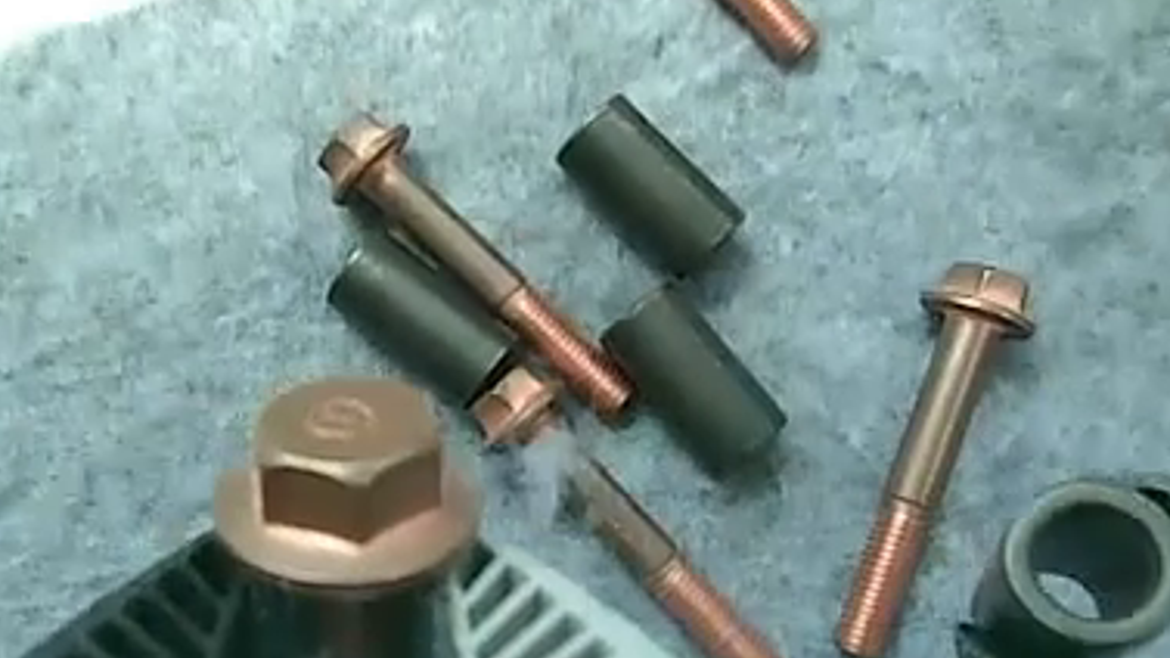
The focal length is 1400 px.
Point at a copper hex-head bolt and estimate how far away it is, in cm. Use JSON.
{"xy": [979, 305], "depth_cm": 25.1}
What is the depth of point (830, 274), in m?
0.268
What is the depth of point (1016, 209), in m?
0.266
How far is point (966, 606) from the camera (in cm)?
25.7
